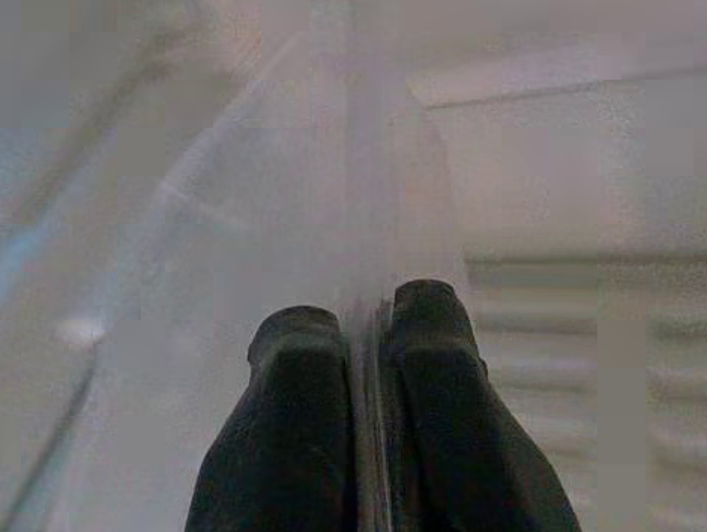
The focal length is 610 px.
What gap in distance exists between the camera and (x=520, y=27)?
24.4 centimetres

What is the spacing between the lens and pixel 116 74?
225mm

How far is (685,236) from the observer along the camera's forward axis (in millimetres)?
304

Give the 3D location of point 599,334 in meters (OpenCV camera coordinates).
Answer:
(0.124, 0.035, 0.315)

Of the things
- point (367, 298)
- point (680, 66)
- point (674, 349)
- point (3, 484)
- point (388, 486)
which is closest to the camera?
point (388, 486)

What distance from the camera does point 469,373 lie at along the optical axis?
0.233 feet

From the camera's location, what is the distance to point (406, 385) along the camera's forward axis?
7.0 cm

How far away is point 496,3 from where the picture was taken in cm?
24.0

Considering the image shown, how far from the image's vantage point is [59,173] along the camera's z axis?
0.657ft

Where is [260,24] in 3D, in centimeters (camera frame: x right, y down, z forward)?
(-4.2, -10.6, 26.8)

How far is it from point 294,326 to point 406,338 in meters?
0.01

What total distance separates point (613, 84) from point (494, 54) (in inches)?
1.90

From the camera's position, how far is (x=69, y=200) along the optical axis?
204mm

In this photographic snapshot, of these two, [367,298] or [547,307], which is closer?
[367,298]

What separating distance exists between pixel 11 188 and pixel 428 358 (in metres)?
0.17

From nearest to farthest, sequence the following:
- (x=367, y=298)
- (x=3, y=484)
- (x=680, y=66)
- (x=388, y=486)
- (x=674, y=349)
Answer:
(x=388, y=486) < (x=367, y=298) < (x=3, y=484) < (x=680, y=66) < (x=674, y=349)

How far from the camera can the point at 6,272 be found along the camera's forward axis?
184 mm

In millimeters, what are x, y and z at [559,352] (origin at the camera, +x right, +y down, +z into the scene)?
(104, 44, 315)

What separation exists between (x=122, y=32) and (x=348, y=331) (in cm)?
19.3

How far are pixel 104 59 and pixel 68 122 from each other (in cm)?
3.1

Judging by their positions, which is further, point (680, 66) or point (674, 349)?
point (674, 349)

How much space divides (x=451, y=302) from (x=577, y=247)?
25.3cm
